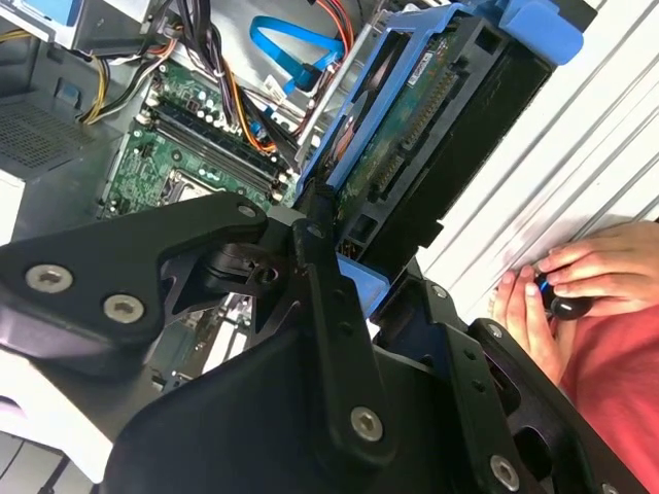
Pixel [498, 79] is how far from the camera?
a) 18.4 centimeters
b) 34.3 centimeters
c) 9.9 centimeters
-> c
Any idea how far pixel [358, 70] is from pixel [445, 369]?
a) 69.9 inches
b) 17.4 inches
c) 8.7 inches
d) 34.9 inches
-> c
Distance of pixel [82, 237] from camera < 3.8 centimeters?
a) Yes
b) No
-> b
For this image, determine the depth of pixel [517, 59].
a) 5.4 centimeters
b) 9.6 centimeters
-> b
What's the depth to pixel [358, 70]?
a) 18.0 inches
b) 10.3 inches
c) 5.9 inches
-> b
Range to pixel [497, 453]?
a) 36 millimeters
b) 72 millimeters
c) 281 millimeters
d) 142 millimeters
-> b
